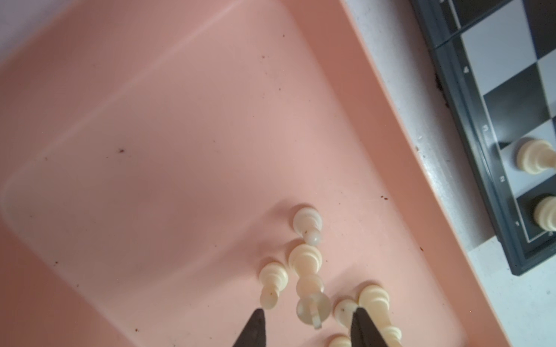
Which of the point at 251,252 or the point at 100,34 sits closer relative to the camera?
the point at 100,34

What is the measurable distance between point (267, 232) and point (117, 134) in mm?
85

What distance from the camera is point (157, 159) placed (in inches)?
5.15

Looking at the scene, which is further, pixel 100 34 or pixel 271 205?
pixel 271 205

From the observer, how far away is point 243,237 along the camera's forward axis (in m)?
0.139

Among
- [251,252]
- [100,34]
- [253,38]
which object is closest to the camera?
[100,34]

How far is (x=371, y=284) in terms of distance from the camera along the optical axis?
0.470ft

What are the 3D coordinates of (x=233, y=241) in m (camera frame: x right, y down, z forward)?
(-0.023, 0.035, 0.139)

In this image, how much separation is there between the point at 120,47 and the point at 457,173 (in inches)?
6.69

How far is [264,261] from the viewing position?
141mm

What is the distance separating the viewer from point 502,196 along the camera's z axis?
0.372ft

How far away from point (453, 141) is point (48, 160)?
0.669 ft

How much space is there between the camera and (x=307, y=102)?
123mm

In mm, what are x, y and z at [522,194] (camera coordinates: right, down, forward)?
(125, 10, 114)

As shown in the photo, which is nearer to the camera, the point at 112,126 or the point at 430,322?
the point at 112,126

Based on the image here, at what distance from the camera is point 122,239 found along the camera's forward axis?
14.0 centimetres

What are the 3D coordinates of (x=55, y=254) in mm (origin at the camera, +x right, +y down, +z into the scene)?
(-114, 40, 143)

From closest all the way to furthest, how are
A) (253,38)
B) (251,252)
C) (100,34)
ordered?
(100,34), (253,38), (251,252)

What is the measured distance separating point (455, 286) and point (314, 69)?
130 millimetres

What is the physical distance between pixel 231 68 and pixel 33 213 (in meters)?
0.119

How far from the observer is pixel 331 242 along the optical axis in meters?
0.138

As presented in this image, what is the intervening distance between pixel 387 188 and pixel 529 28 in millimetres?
88

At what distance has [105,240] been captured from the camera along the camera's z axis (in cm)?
14.1
